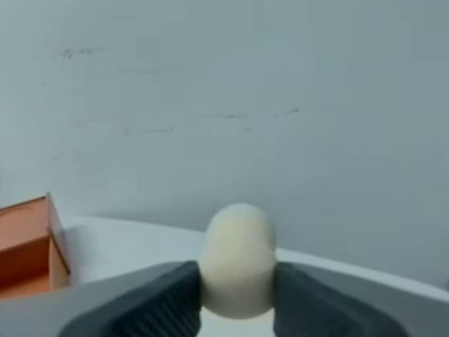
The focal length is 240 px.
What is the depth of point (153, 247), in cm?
34.6
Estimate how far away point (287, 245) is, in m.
0.467
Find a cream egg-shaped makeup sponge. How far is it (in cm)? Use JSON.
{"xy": [240, 252], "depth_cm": 8.7}
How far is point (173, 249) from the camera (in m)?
0.341
